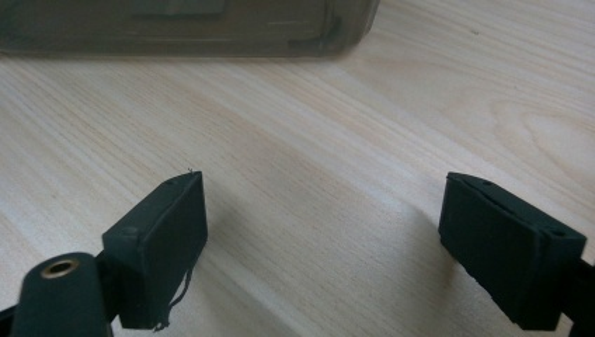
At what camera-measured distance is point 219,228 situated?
0.342 ft

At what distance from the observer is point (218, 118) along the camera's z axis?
12.7 centimetres

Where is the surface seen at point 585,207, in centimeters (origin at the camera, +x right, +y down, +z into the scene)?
(10.3, 1.4, 10.8)

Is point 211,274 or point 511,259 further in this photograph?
point 211,274

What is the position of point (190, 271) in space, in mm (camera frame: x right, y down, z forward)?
(-34, 33, 97)

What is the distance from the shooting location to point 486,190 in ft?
0.245

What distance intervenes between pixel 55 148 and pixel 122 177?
0.033 metres

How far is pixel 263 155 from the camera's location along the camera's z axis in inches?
4.66

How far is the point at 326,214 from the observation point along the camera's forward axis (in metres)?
0.107

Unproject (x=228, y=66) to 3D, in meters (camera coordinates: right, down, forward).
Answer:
(-0.032, -0.047, 0.142)

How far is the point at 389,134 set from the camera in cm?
12.3

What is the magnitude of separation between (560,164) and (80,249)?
176mm

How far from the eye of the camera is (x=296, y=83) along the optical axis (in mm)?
136

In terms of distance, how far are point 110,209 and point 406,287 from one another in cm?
10.3

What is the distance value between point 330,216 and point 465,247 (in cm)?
4.3

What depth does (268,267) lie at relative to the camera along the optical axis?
98mm

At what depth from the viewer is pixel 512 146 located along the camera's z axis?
4.72 inches

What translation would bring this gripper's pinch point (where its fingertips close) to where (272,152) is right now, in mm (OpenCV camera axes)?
(-18, -13, 6)

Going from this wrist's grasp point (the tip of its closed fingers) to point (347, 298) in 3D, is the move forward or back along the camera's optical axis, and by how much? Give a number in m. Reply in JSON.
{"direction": "back", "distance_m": 0.019}

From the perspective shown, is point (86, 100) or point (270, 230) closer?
point (270, 230)

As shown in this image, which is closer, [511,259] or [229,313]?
[511,259]

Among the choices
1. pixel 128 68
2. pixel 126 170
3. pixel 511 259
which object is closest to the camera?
pixel 511 259

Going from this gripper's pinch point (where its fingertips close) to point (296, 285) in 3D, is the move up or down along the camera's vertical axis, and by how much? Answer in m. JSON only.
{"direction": "down", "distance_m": 0.030}

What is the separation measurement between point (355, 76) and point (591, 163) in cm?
9.8

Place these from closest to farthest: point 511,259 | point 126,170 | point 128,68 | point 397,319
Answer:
1. point 511,259
2. point 397,319
3. point 126,170
4. point 128,68

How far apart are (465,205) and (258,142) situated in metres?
0.075

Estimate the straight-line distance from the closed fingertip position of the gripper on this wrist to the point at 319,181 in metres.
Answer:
0.002
